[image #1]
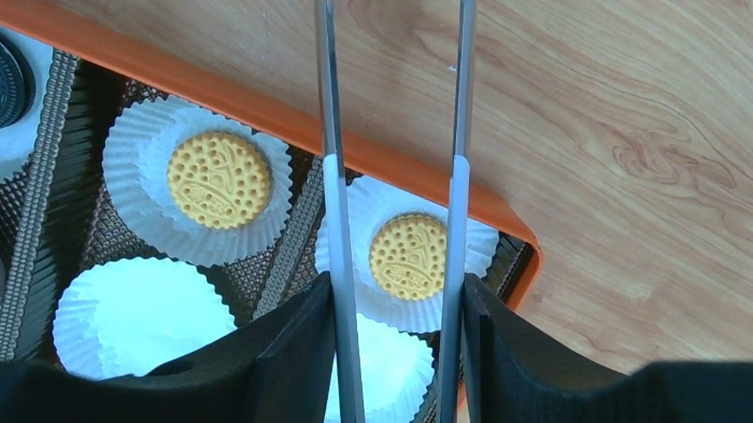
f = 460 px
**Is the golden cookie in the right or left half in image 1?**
left

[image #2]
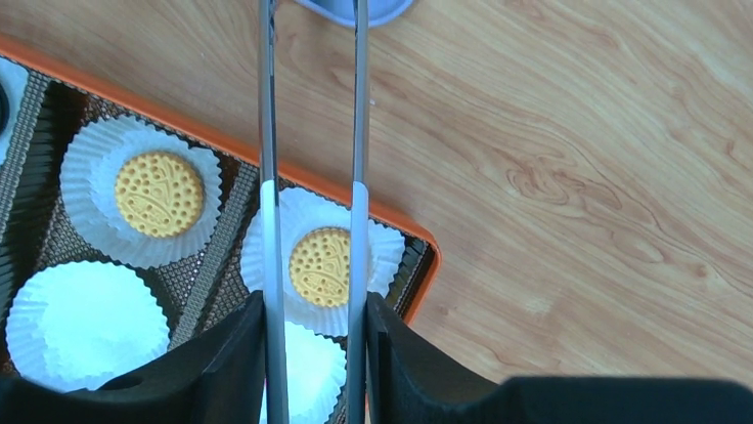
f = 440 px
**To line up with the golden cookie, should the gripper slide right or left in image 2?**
left

